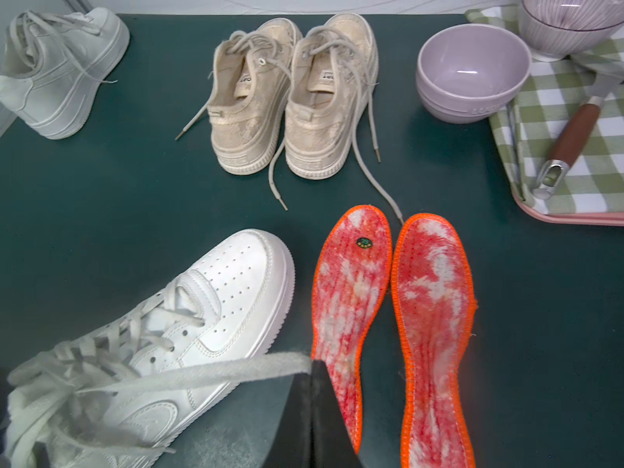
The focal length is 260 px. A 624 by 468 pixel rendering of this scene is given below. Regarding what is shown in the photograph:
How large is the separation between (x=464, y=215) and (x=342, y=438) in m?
0.298

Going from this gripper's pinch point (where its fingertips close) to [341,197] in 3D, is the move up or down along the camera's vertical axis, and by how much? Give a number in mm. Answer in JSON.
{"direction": "up", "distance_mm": 93}

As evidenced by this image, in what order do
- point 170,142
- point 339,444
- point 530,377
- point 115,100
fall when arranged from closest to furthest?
point 339,444 → point 530,377 → point 170,142 → point 115,100

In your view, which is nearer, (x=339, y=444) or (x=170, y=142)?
(x=339, y=444)

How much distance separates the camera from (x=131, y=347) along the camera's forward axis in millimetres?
202

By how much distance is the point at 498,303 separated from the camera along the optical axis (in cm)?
26.7

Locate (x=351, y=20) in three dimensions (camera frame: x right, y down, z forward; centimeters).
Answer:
(5.6, -28.8, 37.6)

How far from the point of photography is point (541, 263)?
27.5 centimetres

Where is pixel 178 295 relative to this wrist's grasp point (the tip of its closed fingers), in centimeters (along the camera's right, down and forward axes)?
(-11.6, -0.1, 12.6)

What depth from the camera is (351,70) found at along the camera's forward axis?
31.6 cm

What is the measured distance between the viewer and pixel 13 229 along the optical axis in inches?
15.12

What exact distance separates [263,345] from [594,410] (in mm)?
282

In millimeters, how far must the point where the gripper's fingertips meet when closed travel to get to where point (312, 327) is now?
186

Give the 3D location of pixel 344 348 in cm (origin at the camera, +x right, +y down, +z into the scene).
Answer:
(3.1, 10.1, 25.3)

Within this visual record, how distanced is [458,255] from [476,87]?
0.708ft

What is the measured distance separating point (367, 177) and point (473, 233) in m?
0.133

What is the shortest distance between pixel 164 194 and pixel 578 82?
0.566 metres

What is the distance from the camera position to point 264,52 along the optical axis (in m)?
0.334

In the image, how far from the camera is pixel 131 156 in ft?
1.343

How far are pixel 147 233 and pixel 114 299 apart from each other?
0.086 m

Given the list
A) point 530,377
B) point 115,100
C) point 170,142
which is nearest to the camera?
point 530,377

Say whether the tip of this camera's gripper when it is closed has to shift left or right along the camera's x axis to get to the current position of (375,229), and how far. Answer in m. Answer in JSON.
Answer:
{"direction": "right", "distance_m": 0.071}

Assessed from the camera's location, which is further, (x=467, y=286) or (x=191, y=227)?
(x=191, y=227)

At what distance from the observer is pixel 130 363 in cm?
20.0

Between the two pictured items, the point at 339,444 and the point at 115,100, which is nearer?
the point at 339,444

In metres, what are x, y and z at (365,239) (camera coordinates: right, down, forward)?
(0.060, 0.006, 0.302)

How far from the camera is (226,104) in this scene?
333mm
